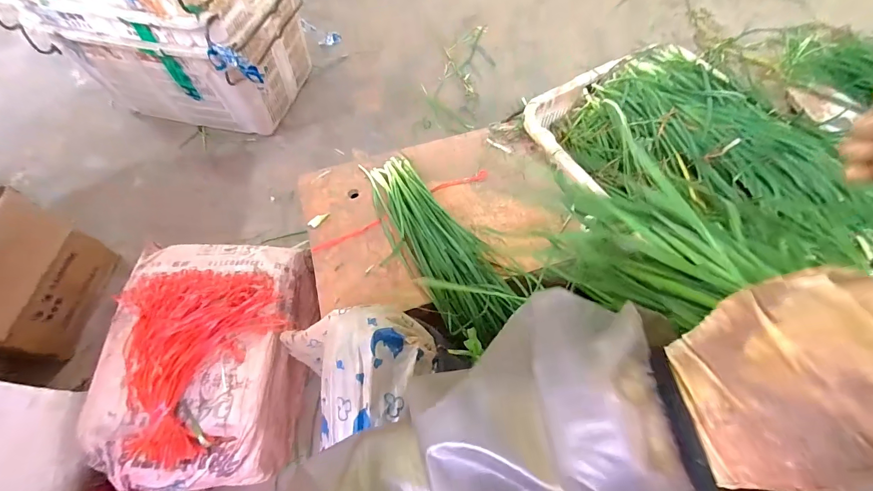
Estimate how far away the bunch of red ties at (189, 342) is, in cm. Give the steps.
Opposite edges: (190, 268), (190, 460)
Physical size: about 38.8 cm
Size in pixels = 460 - 268 = 192 px
Focal length: about 370 px
Depth = focal length * physical size / size in pixels = 370 * 38.8 / 192 = 74.8 cm
